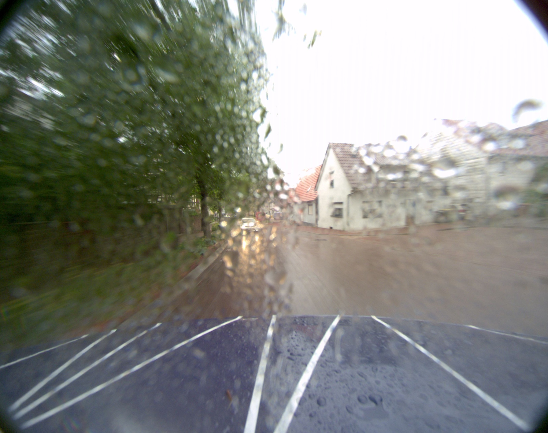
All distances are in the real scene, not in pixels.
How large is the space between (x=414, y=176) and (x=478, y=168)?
24.6 feet

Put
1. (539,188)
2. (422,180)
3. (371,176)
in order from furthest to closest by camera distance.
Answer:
1. (539,188)
2. (371,176)
3. (422,180)

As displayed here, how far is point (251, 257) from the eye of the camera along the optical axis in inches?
311

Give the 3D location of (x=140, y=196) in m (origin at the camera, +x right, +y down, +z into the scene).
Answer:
(-6.39, -1.04, 9.17)

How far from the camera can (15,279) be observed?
456 cm

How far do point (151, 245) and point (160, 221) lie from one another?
172 cm

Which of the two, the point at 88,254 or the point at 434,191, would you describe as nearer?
the point at 88,254

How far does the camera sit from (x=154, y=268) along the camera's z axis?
493 cm

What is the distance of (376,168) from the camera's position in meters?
14.2

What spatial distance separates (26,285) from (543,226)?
2490 centimetres

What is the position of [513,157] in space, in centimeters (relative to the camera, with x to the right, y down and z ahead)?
(2007, -513, 1619)

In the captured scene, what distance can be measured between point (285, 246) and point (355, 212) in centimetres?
642

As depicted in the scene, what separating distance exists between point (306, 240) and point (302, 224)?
1119cm

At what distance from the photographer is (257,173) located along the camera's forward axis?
34.9ft

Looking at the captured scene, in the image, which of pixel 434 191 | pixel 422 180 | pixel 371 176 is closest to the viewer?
pixel 422 180

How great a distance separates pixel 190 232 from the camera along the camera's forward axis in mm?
19002

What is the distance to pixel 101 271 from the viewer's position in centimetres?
624

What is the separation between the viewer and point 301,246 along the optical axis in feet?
32.4

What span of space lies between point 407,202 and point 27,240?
1900cm

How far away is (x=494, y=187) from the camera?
16474mm

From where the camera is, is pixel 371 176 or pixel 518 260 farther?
pixel 371 176

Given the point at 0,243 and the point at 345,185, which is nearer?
the point at 0,243

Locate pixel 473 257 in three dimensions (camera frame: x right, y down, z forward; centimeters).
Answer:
(642, 127, 624)
